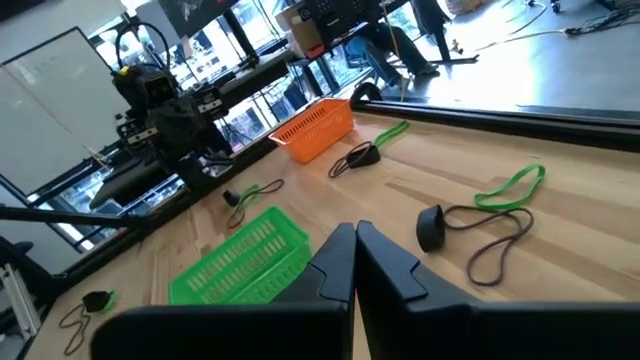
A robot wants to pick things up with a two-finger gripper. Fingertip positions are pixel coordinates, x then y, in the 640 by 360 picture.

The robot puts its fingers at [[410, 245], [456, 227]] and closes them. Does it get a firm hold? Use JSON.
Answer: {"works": true}

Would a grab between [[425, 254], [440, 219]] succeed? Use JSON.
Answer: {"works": false, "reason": "finger_hits_object"}

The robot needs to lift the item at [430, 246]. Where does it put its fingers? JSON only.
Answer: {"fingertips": [[410, 234], [455, 228]]}

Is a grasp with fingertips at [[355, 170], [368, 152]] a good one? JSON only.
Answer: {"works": true}

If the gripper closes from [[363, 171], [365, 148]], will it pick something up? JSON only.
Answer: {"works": true}

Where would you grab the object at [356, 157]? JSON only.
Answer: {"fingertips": [[344, 160], [384, 156]]}

